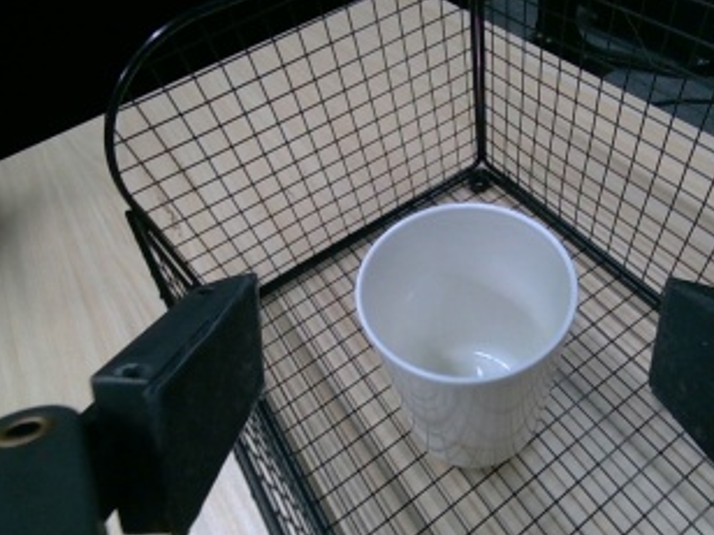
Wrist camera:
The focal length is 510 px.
(1) how far apart the point at (376, 380) and the point at (673, 91)
Answer in cm.
Solution: 134.7
(2) Is the point at (453, 267) more in the foreground than the white cup seen at (469, 327)? True or false?
Solution: true
(3) dist the white cup seen at (469, 327) to the point at (300, 299), in cm?
Solution: 11.3
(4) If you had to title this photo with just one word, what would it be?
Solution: Cup
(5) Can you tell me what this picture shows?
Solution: An empty white cup stands in a black wire basket on a light wood-grained surface, with dark gripper fingers on either side.
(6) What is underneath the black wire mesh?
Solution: A light wood-grained surface is under it.
